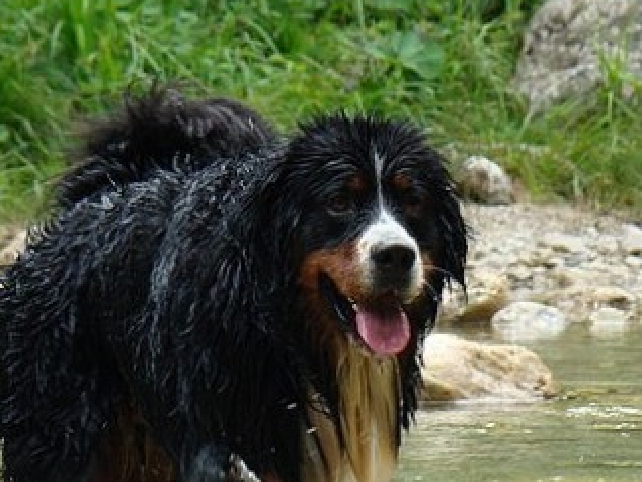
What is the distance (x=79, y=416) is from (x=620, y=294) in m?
5.80

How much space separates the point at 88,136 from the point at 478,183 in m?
6.93

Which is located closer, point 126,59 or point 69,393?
point 69,393

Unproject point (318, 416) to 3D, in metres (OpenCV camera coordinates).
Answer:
(0.00, 0.38, 5.32)

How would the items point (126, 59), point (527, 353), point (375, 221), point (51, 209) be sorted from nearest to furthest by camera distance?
point (375, 221)
point (51, 209)
point (527, 353)
point (126, 59)

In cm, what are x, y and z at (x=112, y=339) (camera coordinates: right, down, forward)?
(-49, 23, 568)

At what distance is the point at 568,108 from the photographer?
1391 cm

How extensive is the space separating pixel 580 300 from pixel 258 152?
583 cm

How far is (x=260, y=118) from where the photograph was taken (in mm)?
6215

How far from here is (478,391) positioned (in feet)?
26.5

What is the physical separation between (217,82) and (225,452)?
26.6 ft

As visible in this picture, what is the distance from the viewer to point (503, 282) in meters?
11.1

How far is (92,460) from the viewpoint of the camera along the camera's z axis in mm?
5786

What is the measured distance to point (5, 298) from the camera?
594cm

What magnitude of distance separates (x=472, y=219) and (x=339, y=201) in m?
7.64

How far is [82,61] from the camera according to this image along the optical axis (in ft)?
43.5

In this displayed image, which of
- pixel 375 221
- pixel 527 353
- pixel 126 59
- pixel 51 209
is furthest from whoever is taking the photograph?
pixel 126 59

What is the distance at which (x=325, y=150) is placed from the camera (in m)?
5.09

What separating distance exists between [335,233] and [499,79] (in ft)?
30.2

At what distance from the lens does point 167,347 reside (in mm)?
5349

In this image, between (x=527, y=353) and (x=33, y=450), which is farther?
(x=527, y=353)

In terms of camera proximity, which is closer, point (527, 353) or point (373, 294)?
point (373, 294)

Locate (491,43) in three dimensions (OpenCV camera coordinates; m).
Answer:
(1.01, -1.18, 14.58)
